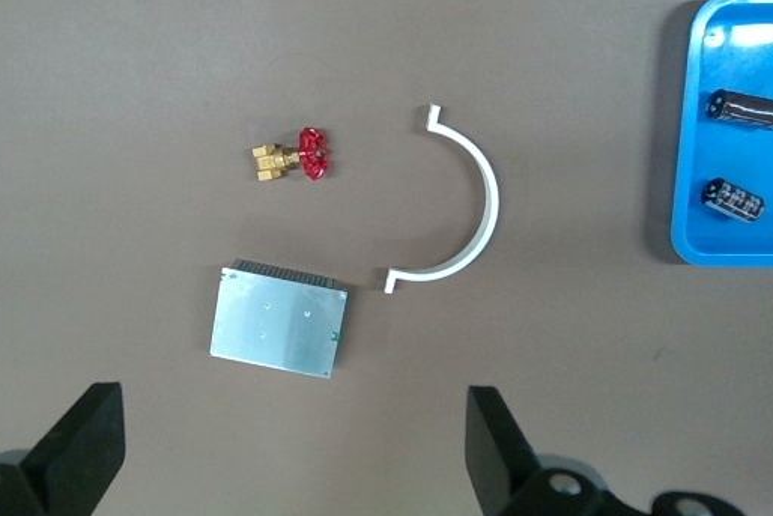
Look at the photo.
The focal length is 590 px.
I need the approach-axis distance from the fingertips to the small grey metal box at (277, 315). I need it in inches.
17.0 in along the approach axis.
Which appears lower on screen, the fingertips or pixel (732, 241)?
In the image, the fingertips appear lower than pixel (732, 241).
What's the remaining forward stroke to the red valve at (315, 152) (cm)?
Still 41.1 cm.
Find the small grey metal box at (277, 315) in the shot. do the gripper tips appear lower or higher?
The gripper tips are lower in the shot.
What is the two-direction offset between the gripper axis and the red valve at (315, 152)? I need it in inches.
The gripper should go 0.2 in left and 2.8 in up.
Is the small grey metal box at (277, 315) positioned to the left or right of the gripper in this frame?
Left, I think.
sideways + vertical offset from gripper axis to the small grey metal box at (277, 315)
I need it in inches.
Move 1.8 in left and 3.8 in down.
